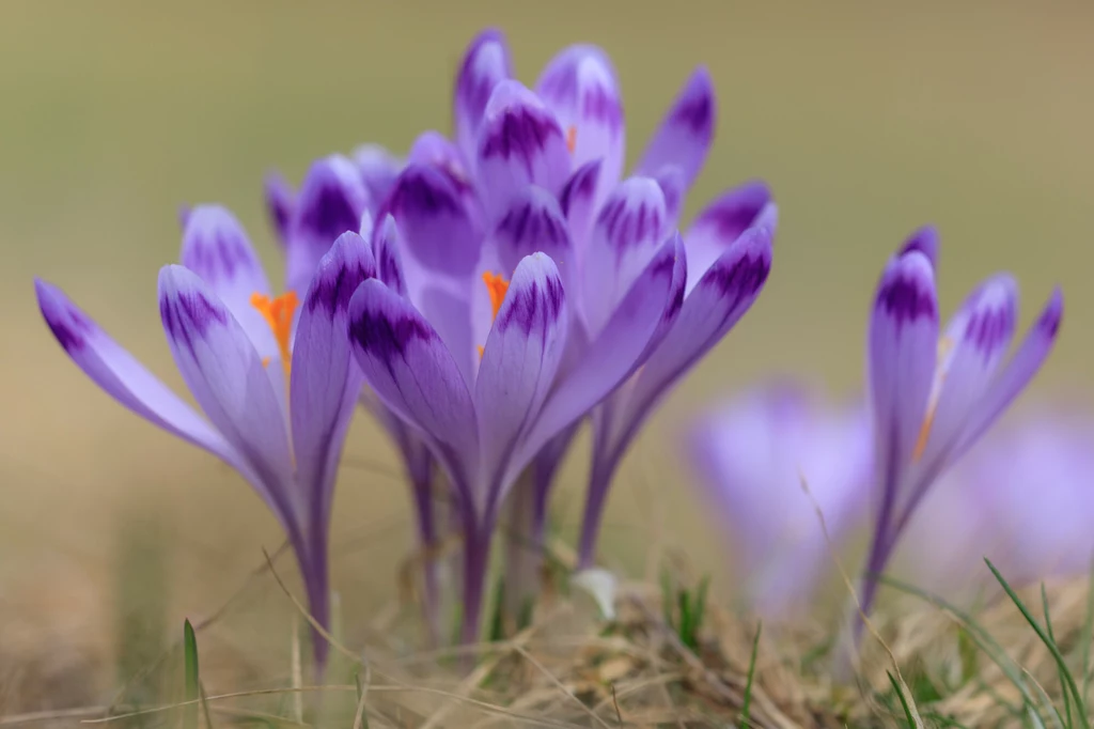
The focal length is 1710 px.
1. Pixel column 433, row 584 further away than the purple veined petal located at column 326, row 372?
yes
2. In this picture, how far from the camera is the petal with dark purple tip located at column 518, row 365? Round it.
approx. 0.25m
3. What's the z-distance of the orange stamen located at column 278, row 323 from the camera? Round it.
approx. 0.28m
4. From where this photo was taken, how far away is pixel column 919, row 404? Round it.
approx. 0.29m
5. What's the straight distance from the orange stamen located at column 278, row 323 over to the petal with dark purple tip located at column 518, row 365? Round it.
approx. 0.05m
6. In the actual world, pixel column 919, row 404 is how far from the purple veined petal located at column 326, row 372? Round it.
approx. 0.10m
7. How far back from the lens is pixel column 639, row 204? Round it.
approx. 0.26m
